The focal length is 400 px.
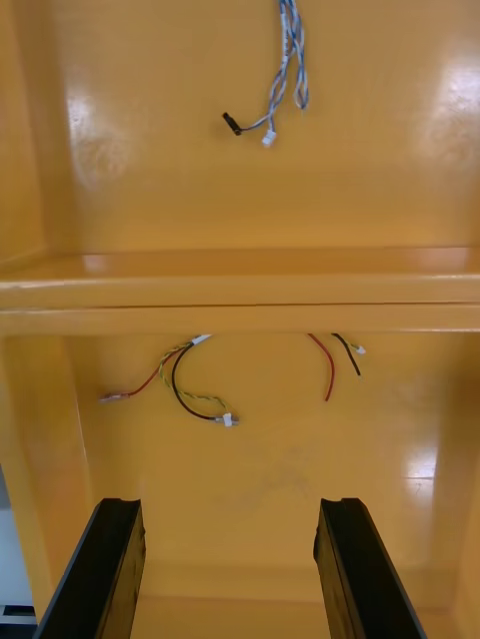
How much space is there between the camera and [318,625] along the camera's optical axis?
1.093 ft

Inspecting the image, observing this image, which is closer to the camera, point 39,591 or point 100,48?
point 100,48

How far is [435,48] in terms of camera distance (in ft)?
0.710

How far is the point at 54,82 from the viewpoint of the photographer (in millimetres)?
232

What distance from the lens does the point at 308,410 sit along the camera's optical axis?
0.939 feet

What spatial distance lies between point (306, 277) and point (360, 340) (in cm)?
9.6

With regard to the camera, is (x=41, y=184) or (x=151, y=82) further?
(x=41, y=184)

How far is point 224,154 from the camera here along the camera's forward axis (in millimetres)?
238

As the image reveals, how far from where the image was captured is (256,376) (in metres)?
0.280

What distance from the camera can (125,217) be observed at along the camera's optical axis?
25.3cm

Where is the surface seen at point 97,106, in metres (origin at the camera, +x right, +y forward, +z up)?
(-0.080, 0.234, 0.128)

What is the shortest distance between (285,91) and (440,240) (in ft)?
0.430

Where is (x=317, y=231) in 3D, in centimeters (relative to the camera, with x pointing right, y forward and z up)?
(5.4, 24.9, 5.5)

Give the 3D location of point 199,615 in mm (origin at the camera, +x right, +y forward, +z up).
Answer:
(-28, 339, -258)

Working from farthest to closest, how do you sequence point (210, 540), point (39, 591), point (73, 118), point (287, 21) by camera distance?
point (210, 540) > point (39, 591) > point (73, 118) > point (287, 21)

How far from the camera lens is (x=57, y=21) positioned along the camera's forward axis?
0.223 m

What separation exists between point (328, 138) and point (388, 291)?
10.3cm

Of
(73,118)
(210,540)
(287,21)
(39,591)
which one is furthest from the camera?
(210,540)

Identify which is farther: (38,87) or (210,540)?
(210,540)

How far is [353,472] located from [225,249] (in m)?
0.194

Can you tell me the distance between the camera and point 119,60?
8.92 inches

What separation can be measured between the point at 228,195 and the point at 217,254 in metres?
0.037

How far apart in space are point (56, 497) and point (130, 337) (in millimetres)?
120
